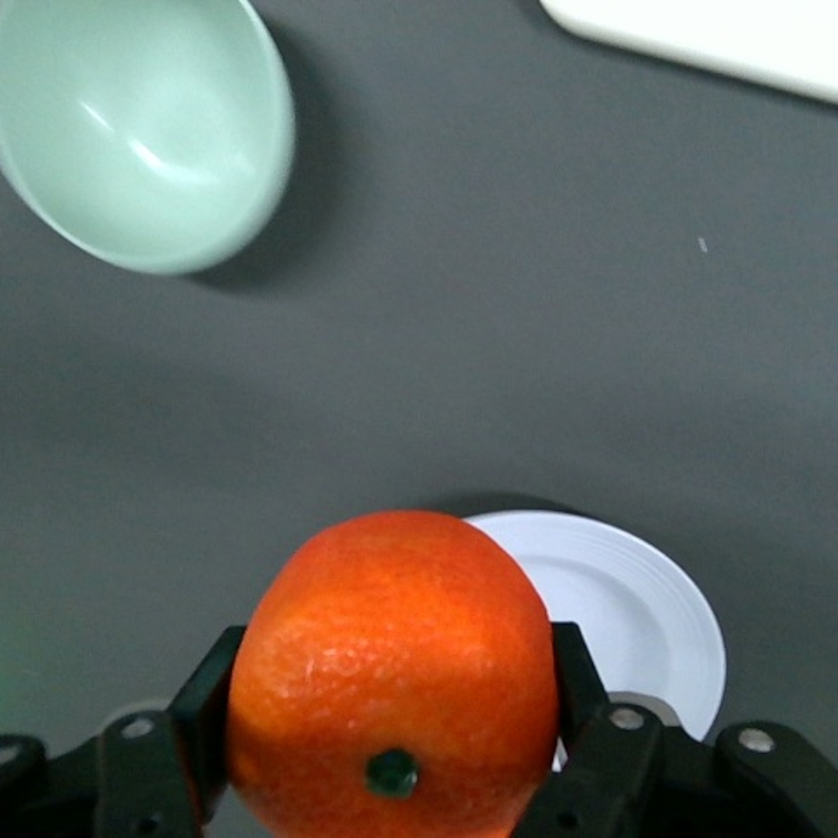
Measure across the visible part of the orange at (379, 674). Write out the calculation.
Actual size ≈ 6.0 cm
Edge pixels: (233, 674), (554, 674)
Size in the image = 554 − 233 = 321 px
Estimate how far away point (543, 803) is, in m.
0.086
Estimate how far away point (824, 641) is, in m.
0.410
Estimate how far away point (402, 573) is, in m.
0.126
